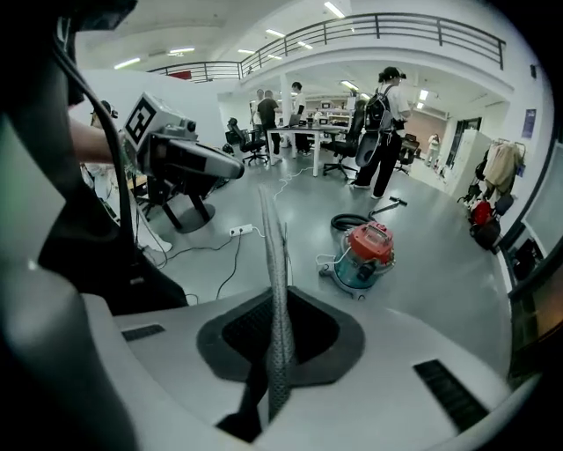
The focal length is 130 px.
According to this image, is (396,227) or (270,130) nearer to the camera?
(396,227)

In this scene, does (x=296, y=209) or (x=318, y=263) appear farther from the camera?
(x=296, y=209)

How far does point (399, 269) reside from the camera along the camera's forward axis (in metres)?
0.861

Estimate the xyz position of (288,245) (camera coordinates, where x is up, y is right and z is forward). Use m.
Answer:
(-0.210, 0.051, 1.155)

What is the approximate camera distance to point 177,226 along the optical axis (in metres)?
1.400

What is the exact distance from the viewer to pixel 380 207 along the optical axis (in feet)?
4.791

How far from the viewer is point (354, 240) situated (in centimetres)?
60.3

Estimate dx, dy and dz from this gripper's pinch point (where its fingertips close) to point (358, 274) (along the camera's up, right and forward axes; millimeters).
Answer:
(-184, 348, 420)

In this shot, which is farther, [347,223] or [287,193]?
[287,193]

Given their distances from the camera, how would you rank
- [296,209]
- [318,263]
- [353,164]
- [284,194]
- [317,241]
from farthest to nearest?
[353,164] → [284,194] → [296,209] → [317,241] → [318,263]

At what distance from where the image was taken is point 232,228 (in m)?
1.299

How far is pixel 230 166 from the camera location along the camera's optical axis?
0.162 m

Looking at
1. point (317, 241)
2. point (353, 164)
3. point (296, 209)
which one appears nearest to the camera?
point (317, 241)

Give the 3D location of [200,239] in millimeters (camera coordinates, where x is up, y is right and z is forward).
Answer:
(-188, -869, 1272)

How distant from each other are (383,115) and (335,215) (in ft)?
3.951

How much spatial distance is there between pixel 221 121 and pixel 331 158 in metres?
3.299

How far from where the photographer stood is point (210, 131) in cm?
304.8

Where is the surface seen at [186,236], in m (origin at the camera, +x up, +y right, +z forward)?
(-0.170, -1.076, 1.311)

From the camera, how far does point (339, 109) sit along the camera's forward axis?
263.2 cm

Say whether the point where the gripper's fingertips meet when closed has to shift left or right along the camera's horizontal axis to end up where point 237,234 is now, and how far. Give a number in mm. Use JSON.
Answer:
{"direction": "left", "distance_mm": 428}

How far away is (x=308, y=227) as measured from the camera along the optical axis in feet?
4.246

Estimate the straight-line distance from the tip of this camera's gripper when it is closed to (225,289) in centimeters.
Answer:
98.7

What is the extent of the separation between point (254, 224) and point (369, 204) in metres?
1.420

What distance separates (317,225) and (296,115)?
84.65 inches

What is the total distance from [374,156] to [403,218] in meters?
0.835

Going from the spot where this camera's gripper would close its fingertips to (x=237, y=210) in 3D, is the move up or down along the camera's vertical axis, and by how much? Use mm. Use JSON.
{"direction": "up", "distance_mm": 182}

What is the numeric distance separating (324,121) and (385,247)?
390.0cm
